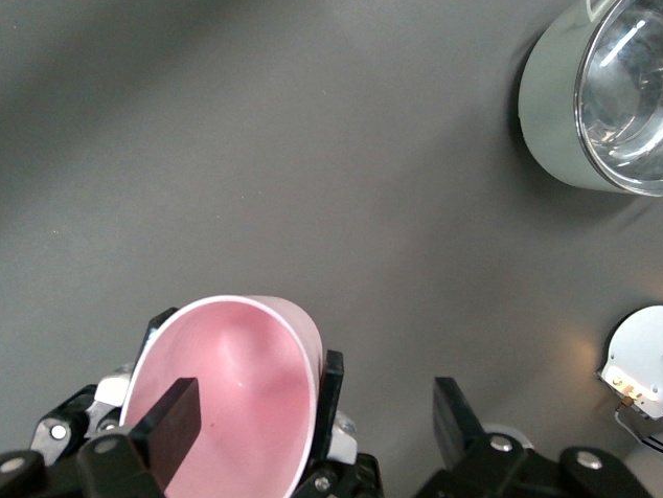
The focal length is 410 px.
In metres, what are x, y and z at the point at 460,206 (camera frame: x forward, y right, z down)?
(0.575, 0.184, -0.060)

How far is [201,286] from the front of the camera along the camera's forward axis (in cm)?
56.5

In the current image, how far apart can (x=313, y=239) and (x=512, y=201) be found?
0.964 feet

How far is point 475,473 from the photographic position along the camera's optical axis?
9.3 cm

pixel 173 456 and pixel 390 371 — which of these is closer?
pixel 173 456

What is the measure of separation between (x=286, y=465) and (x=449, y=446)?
67 millimetres

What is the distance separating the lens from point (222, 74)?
1.627ft

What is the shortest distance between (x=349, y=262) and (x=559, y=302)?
349 mm

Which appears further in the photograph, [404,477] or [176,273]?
[404,477]

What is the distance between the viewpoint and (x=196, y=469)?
0.168 metres

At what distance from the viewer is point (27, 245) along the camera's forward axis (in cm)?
52.6

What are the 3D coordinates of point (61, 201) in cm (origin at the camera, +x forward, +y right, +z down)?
(51.6, -34.5, -6.1)

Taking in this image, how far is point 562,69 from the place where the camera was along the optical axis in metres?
0.440

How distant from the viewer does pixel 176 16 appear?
474 millimetres

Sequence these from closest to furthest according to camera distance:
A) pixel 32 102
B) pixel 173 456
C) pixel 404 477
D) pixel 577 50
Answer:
pixel 173 456 → pixel 577 50 → pixel 32 102 → pixel 404 477

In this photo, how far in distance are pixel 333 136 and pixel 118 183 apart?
0.282m

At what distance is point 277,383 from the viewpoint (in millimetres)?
208

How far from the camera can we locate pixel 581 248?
61.5 cm

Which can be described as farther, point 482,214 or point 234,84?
point 482,214

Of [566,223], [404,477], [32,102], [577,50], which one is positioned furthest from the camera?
[404,477]

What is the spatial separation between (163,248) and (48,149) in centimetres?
18.0

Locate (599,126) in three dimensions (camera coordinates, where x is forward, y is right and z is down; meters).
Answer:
(0.532, 0.359, -0.164)

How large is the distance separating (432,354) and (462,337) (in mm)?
54
